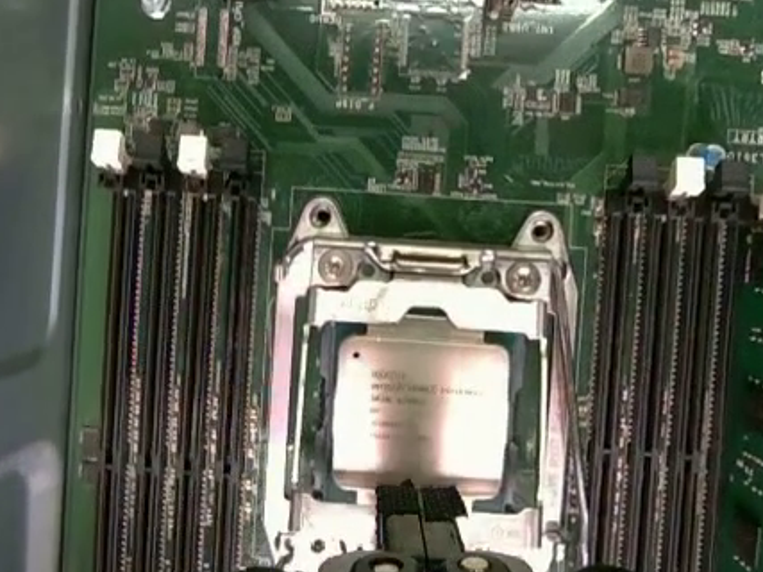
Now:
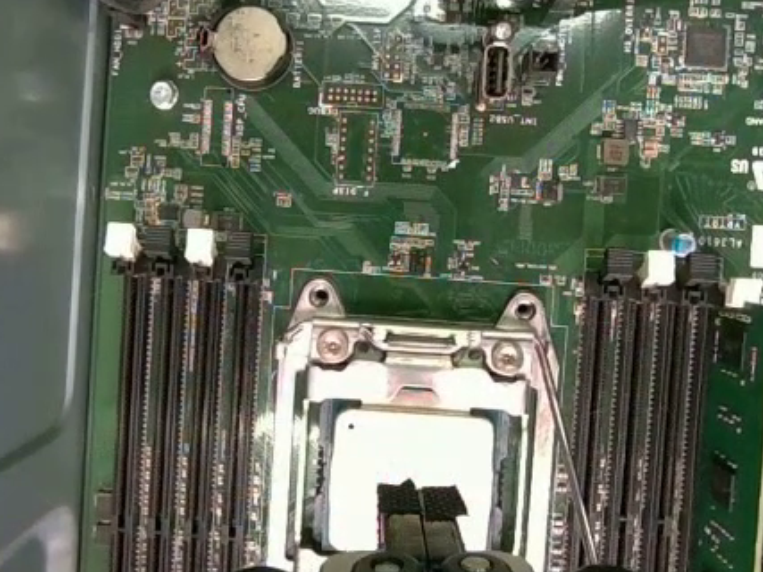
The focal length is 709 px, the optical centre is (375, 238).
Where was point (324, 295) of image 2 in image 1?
[326, 216]
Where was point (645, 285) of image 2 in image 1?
[673, 196]
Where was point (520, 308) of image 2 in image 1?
[536, 230]
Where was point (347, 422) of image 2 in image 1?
[351, 351]
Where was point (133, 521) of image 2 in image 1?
[121, 458]
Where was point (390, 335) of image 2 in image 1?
[397, 256]
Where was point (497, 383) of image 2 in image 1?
[513, 304]
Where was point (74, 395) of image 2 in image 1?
[58, 321]
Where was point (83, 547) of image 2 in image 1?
[68, 487]
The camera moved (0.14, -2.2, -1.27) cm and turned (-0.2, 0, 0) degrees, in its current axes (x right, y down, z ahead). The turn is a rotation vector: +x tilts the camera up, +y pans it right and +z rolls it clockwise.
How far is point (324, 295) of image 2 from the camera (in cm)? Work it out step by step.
In image 1: (326, 216)
Lens distortion: small
With the camera's turn undone = (326, 216) rotated by (0.2, 0, 0) degrees = (326, 214)
Shift in y = 214 - 295 = -81 px
Pixels from centre = 214 - 238 = -24 px
Depth = (focal length * move down - pixels from centre * move ahead) / shift = (709 * (-2.2) - (-24) * (-1.27)) / (-81) = (-1559.8 - 30.48) / (-81) = -1590.28 / (-81) = 19.6 cm
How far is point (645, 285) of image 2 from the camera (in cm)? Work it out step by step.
In image 1: (673, 196)
Lens distortion: small
With the camera's turn undone = (673, 196) rotated by (0.2, 0, 0) degrees = (673, 194)
Shift in y = 194 - 285 = -91 px
Pixels from centre = 194 - 238 = -44 px
Depth = (focal length * move down - pixels from centre * move ahead) / shift = (709 * (-2.2) - (-44) * (-1.27)) / (-91) = (-1559.8 - 55.88) / (-91) = -1615.68 / (-91) = 17.8 cm
